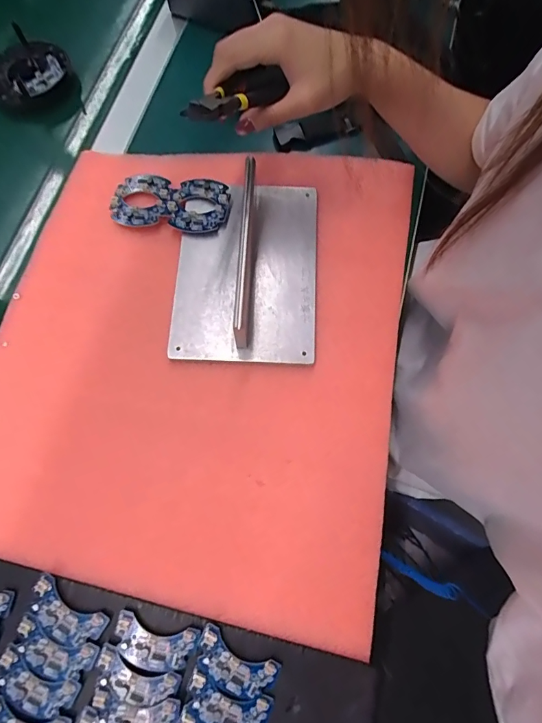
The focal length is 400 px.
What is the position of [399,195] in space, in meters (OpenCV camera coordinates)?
(0.147, -0.190, 0.458)

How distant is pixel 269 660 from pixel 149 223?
16.38 inches

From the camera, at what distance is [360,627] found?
0.33 m

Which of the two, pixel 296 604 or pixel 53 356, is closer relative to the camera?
pixel 296 604

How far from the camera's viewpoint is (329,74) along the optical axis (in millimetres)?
332

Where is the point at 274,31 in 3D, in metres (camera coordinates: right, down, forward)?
(0.002, -0.261, 0.317)

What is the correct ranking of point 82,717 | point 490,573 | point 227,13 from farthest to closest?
point 490,573 > point 227,13 > point 82,717

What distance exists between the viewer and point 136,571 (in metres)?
0.33

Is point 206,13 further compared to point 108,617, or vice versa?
point 206,13

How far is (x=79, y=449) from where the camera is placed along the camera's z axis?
36.3 centimetres

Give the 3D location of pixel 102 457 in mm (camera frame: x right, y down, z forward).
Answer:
(-152, 87, 363)

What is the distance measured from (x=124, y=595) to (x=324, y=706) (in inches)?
7.01

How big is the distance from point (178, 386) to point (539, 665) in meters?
0.33

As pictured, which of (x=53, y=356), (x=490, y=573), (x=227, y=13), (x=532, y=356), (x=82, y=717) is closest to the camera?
(x=532, y=356)

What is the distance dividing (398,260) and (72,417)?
365 millimetres

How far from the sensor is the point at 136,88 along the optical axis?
1.794ft

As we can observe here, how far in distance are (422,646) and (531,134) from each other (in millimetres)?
866

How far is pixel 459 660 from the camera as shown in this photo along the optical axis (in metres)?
0.73

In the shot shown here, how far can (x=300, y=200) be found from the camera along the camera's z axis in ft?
1.43

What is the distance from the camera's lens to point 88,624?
315 millimetres

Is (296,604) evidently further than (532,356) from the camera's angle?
Yes

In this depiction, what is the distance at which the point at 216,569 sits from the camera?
0.34 metres

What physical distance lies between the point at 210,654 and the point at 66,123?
625 millimetres
